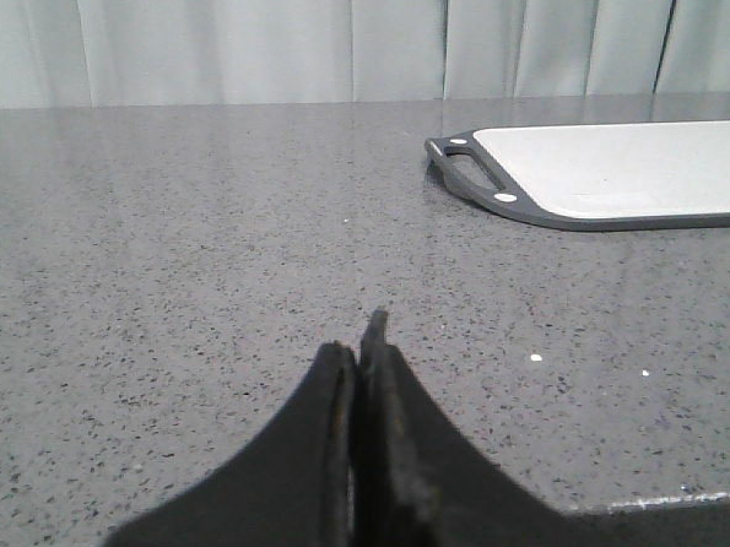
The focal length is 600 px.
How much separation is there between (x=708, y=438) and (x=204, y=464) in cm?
17.6

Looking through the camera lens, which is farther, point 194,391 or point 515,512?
point 194,391

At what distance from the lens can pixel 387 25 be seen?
70.7cm

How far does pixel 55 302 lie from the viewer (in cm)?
30.5

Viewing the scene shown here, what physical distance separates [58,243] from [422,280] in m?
0.223

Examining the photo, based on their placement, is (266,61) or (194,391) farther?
(266,61)

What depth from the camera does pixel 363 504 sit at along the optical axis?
0.095m

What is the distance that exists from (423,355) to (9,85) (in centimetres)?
67.5

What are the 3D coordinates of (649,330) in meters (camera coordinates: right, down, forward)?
(0.131, 0.026, 0.279)

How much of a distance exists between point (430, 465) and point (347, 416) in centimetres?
3.1

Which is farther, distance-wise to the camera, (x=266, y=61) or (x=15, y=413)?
(x=266, y=61)

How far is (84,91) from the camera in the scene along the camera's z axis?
713mm

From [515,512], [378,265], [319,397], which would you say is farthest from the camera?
[378,265]

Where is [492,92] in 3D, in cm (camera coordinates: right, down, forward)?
(16.3, -23.1, 76.0)

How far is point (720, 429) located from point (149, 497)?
19.9 cm

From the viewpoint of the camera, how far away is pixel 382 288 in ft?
1.037

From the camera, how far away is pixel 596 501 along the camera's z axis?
0.193m

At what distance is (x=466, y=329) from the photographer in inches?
11.02

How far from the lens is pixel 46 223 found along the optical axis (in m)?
0.396

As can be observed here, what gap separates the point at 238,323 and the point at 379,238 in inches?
4.71

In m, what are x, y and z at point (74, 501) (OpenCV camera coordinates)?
(-0.092, 0.072, 0.194)

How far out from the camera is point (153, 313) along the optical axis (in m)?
0.295

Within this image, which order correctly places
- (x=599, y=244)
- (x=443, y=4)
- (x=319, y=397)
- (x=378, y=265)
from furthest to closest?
(x=443, y=4)
(x=599, y=244)
(x=378, y=265)
(x=319, y=397)
